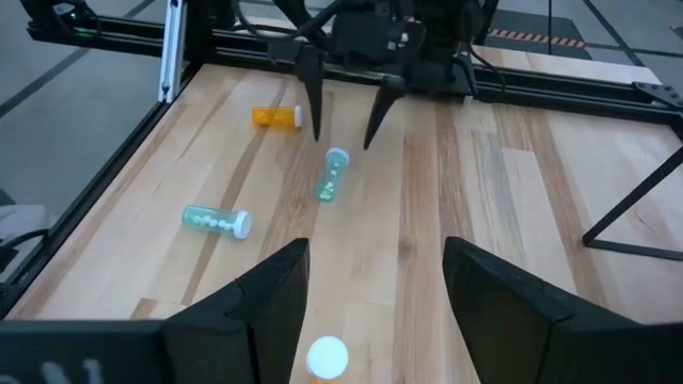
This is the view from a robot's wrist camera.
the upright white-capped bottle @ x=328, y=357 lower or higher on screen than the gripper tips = lower
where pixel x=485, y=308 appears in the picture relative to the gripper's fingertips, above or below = below
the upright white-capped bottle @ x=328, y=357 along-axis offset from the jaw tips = 73 millimeters
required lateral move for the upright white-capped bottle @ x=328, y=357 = left
